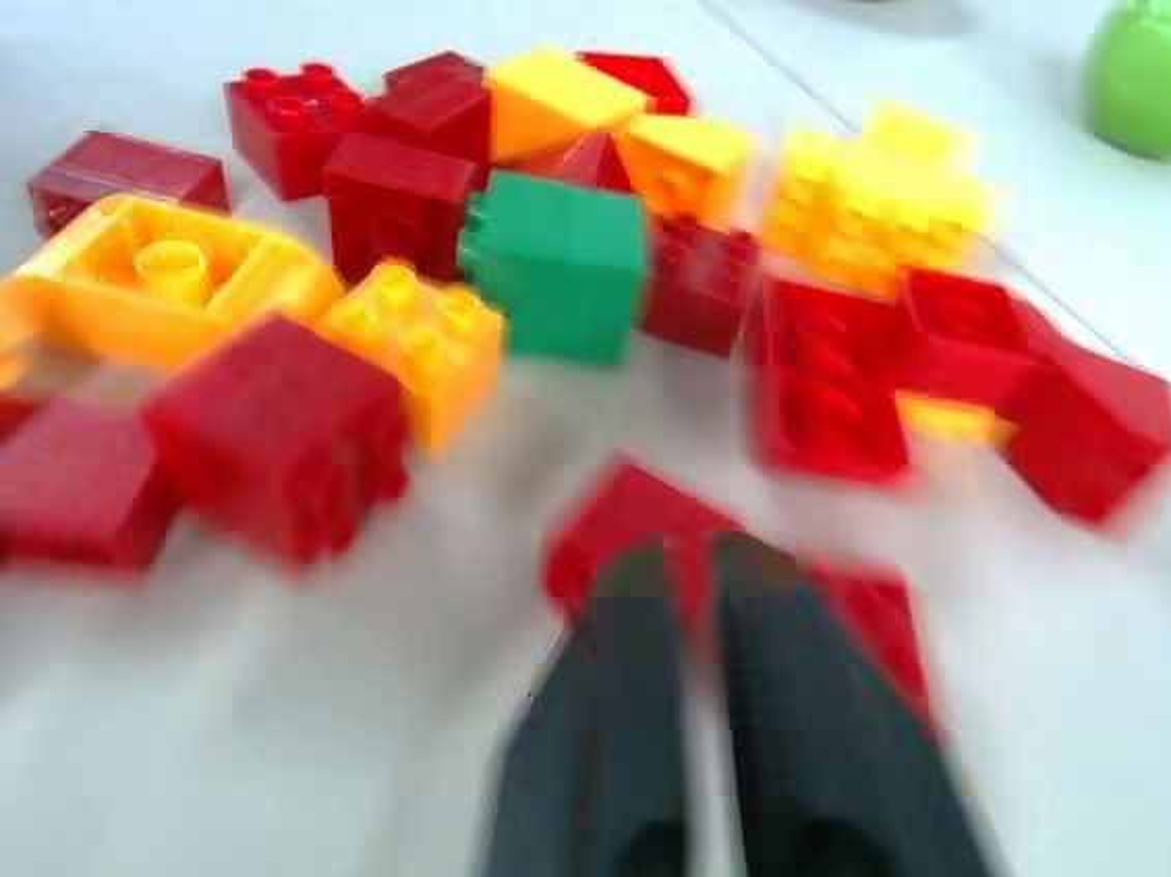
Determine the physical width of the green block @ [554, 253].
I'd estimate 4.1 centimetres.
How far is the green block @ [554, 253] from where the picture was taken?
17.7 centimetres from the camera.
